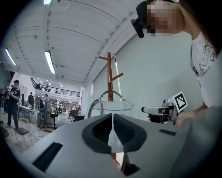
**If I'm looking through this camera, how far away is the spot at pixel x=116, y=62?**
about 118 centimetres

**What distance separates the spot at pixel x=122, y=66 from the camera?**
about 102 centimetres

**Is the spot at pixel x=89, y=68 less than 510 centimetres away from where the picture was taken?**
yes

**Is it the spot at pixel x=75, y=59 or the spot at pixel x=130, y=44 that's closer to the camera?**
the spot at pixel x=130, y=44

**Which of the spot at pixel x=136, y=46 and the spot at pixel x=67, y=101 is at the front, depth-wise?**
the spot at pixel x=136, y=46

**Give me the direct distance from the spot at pixel x=130, y=44 to the spot at pixel x=136, y=46.**
about 25 centimetres

